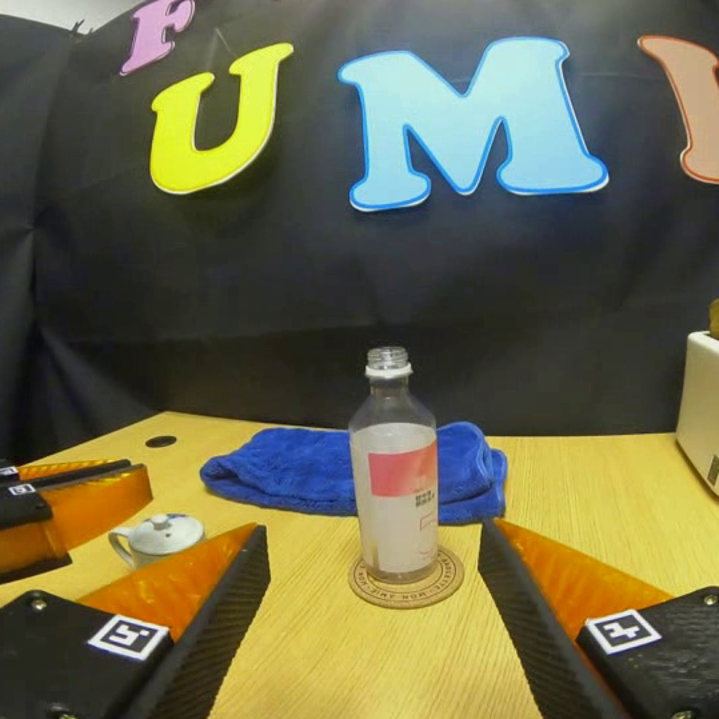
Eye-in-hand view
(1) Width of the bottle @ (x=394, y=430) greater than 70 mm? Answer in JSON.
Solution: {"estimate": false}
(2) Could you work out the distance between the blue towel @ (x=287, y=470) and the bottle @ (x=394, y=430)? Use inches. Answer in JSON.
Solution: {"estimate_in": 10.0}
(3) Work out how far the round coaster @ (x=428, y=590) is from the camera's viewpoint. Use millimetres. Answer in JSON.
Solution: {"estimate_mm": 280}
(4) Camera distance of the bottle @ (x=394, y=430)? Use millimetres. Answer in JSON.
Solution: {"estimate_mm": 271}
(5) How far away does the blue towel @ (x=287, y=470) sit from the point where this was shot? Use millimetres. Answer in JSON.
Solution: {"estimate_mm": 477}
